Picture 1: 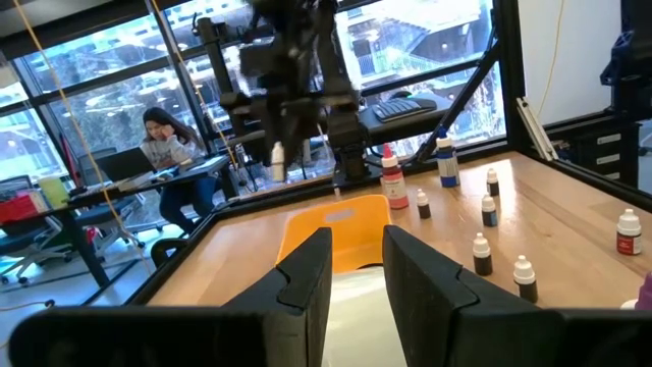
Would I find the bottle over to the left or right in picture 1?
right
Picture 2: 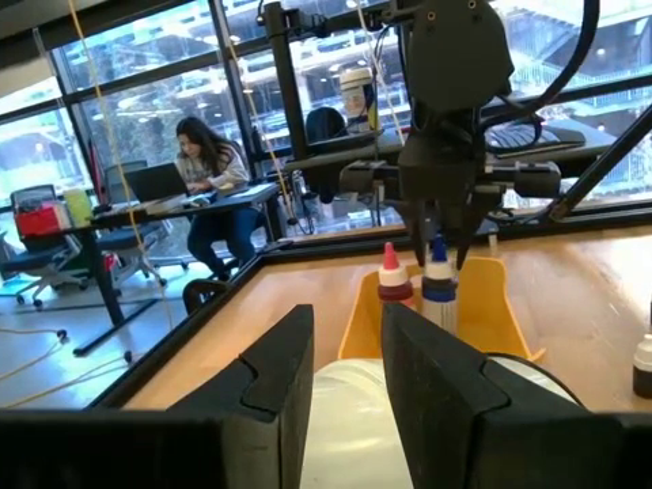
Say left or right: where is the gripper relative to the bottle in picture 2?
left
